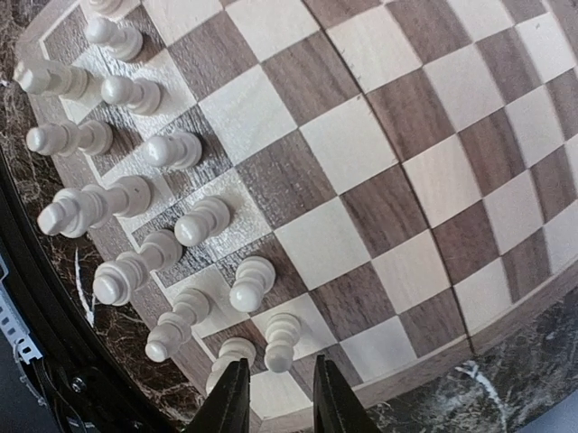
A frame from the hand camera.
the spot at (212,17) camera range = 10.9 cm
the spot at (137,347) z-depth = 17.8 cm
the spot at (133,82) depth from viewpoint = 10.1 cm
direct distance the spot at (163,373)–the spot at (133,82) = 17.7 cm
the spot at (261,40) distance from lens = 11.0 cm
